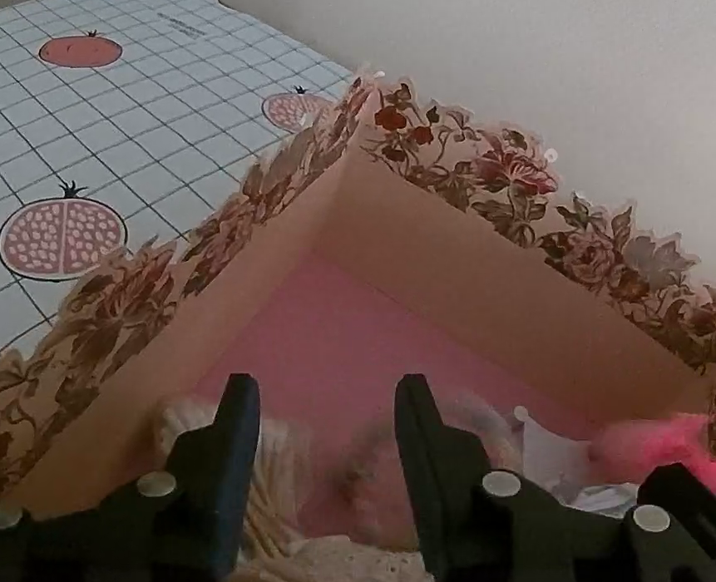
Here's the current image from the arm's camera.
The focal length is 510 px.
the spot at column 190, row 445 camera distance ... 0.090 meters
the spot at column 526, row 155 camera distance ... 0.201 meters
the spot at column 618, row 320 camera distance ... 0.228 meters
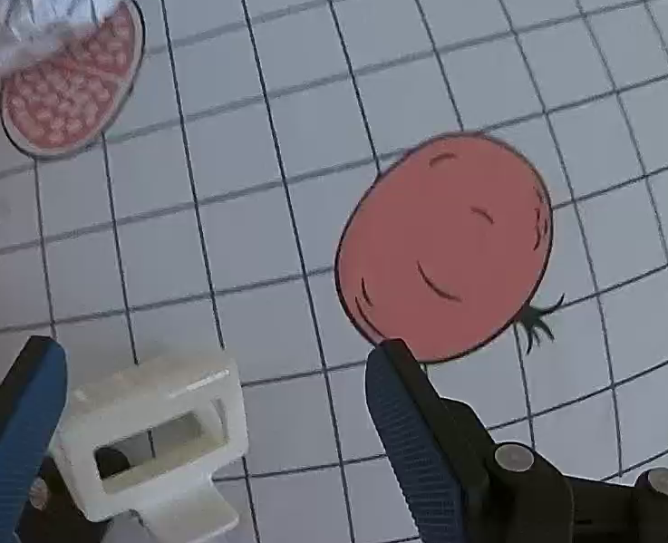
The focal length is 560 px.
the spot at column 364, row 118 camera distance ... 0.173 meters
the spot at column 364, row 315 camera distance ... 0.169 meters
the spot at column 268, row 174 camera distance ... 0.174 meters
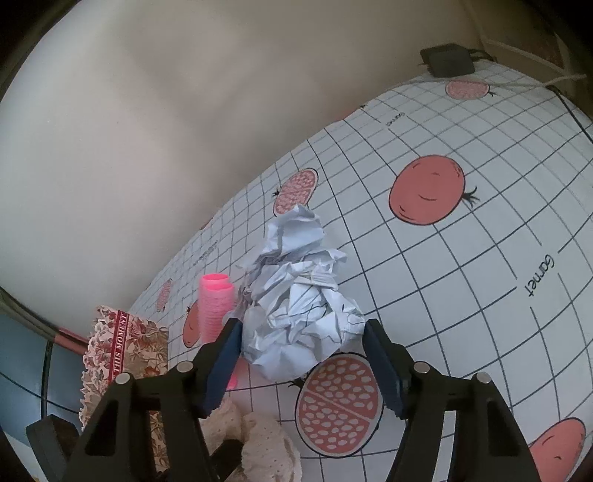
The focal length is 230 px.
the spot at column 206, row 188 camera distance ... 0.394 meters
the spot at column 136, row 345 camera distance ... 0.243 meters
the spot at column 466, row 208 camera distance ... 0.120 meters
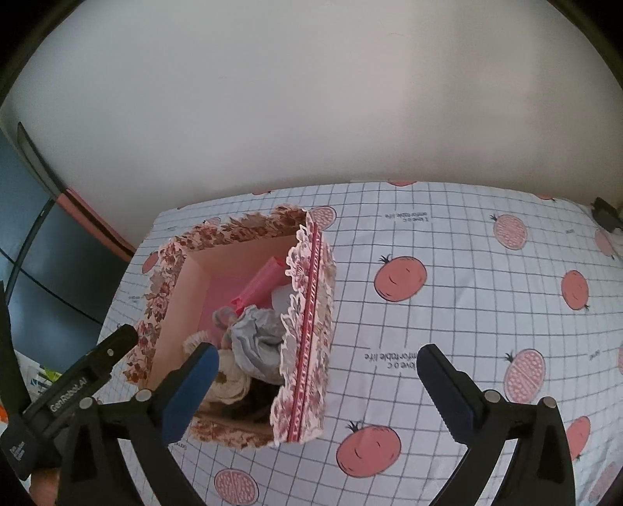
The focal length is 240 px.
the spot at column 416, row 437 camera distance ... 0.195 meters
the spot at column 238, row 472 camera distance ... 0.221 meters
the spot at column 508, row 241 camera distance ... 0.266 meters
